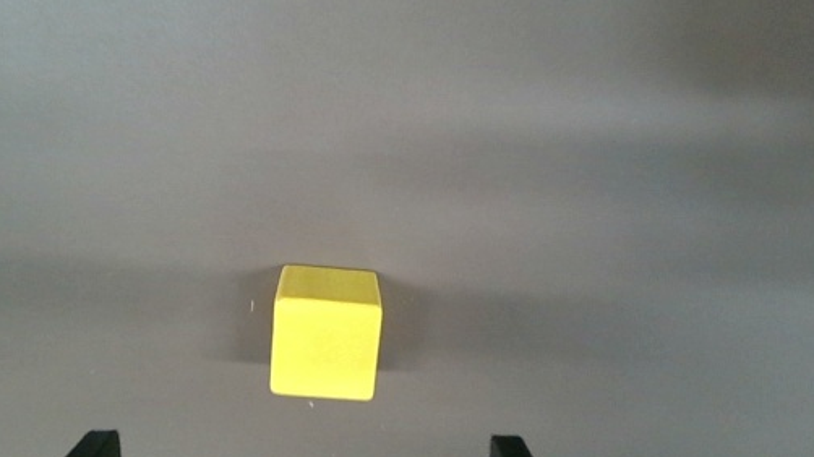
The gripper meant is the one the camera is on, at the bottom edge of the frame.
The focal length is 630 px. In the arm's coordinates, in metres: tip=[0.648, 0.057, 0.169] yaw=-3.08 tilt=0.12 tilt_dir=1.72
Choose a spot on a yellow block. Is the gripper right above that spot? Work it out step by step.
Yellow block: at (325, 308)
Where the gripper would land: (324, 277)
Error right in the picture ~ 0.002 m
Error up in the picture ~ -0.008 m
Picture right, in the arm's axes = (cos(yaw), sin(yaw)) = (cos(-3.08), sin(-3.08)) = (-0.998, -0.062)
Picture up, in the arm's axes = (-sin(yaw), cos(yaw)) = (0.062, -0.998)
Move = error right * picture right + error up * picture up = 0.002 * (-0.998, -0.062) + (-0.008) * (0.062, -0.998) = (-0.002, 0.008) m
New position = tip + move = (0.648, 0.057) + (-0.002, 0.008) = (0.646, 0.065) m
Length of the move = sqrt((-0.002)**2 + 0.008**2) = 0.008 m
Lined up (within 0.02 m)? 0.008 < 0.02, so yes
